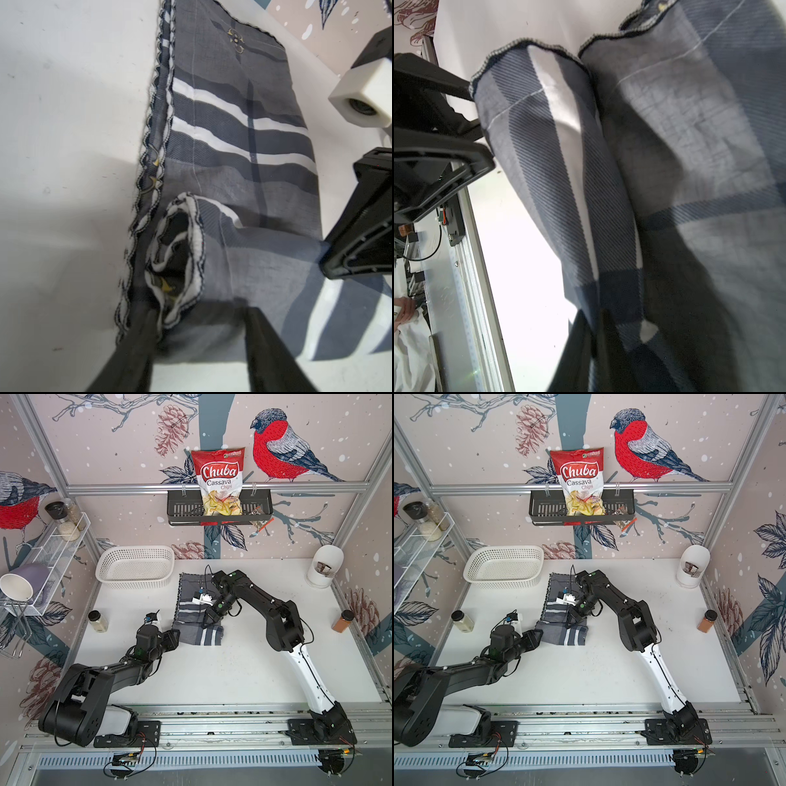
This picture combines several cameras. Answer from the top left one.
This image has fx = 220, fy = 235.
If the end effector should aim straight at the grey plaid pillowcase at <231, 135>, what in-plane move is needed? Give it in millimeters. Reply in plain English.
For the TCP to aim directly at the grey plaid pillowcase at <231, 135>, the required in-plane correction is 27 mm to the right and 40 mm up.
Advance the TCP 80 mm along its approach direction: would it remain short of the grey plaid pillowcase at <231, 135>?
Yes
